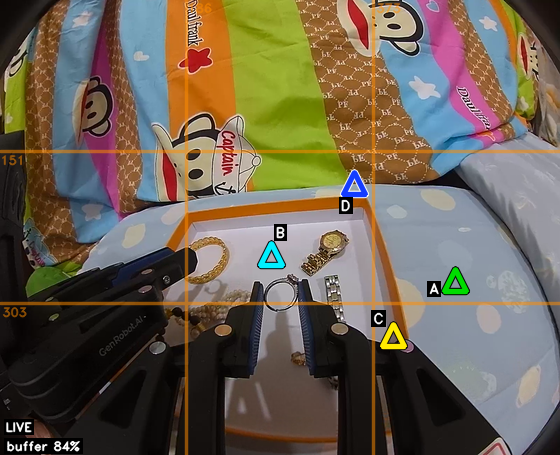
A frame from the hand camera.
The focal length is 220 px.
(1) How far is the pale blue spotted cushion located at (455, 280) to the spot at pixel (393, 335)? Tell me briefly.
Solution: 8.8 cm
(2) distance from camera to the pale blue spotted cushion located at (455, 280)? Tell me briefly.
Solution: Approximately 14.5 cm.
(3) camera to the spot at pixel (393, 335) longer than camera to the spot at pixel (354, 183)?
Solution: nope
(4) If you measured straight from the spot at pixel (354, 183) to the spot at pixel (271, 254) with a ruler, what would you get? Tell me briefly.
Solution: Around 18.6 cm, point to point.
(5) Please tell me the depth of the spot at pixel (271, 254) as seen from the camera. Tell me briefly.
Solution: Roughly 21.3 cm.
